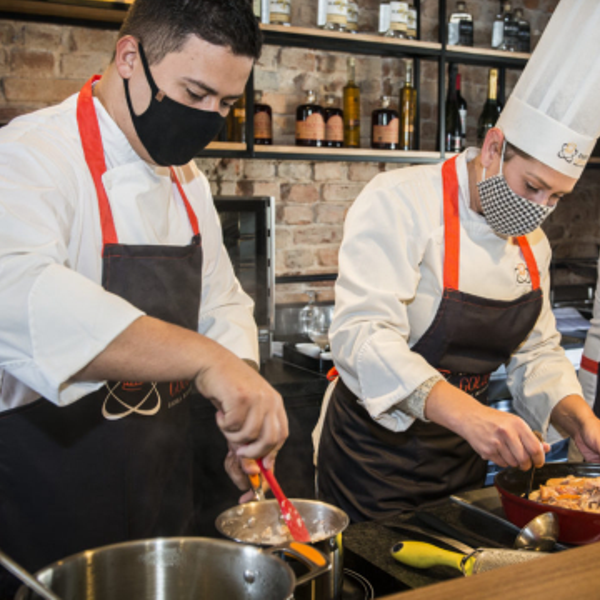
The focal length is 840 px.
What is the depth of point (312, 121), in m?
3.41
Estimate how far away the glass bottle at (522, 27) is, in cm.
393.9
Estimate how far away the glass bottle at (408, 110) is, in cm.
373.2
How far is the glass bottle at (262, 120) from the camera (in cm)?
333.0
